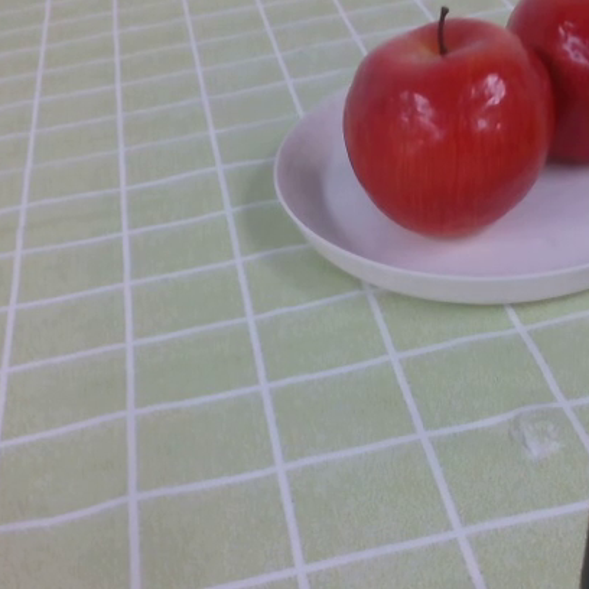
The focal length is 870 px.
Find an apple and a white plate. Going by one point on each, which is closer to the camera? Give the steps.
Apple: at (448, 106), depth ≈ 30.3 cm
White plate: at (588, 224), depth ≈ 35.4 cm
Comparison: 30.3 < 35.4
Closer: apple
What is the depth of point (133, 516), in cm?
27.7
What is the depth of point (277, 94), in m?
0.481
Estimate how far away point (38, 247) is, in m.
0.400
